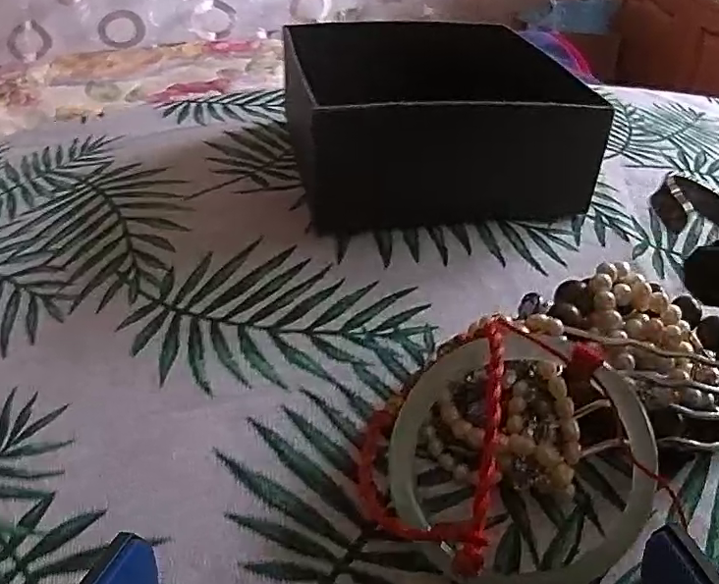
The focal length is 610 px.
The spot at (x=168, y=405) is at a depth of 180 millimetres.
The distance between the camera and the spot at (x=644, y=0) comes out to 1620 millimetres.
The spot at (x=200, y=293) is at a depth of 221 millimetres.
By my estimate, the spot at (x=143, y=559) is 100 millimetres from the camera.
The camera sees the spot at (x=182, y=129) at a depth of 334 millimetres.
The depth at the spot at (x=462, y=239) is 250 millimetres.
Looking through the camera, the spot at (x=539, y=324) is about 173 millimetres away.
